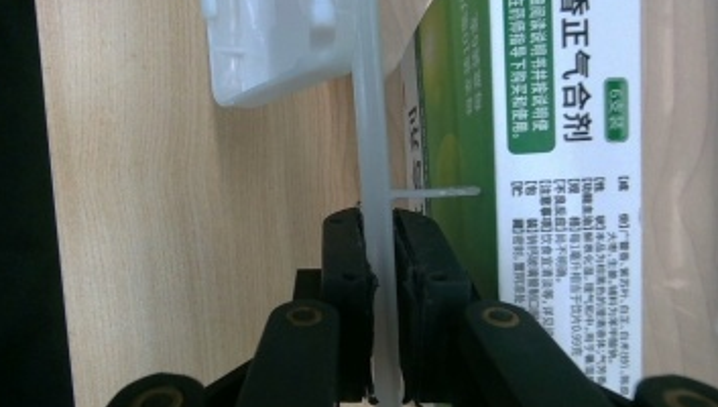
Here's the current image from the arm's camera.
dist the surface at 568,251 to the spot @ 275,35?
About 6.9 centimetres apart.
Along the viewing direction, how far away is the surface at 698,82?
18.2 centimetres or so.
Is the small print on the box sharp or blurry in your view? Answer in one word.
Blurry
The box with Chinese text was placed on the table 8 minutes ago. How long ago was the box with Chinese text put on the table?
8 minutes ago
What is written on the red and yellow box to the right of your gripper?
The box to the right isn't red and yellow but green and white, and it has Chinese text on it.
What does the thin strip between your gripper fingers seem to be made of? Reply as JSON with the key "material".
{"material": "plastic"}
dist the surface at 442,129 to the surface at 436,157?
Around 0.8 centimetres.
